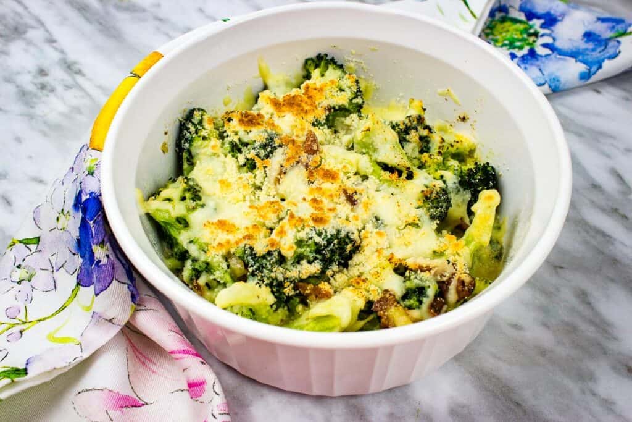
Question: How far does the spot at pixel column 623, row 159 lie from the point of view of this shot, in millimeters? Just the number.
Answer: 464

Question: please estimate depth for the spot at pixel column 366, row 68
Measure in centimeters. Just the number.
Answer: 42.1

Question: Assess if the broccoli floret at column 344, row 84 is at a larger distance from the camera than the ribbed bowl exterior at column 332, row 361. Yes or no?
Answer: yes

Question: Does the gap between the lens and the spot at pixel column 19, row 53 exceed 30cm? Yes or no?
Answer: yes

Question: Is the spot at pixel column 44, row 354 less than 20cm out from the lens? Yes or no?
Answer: no

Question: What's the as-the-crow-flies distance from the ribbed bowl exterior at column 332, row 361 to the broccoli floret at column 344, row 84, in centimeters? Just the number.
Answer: 14.1

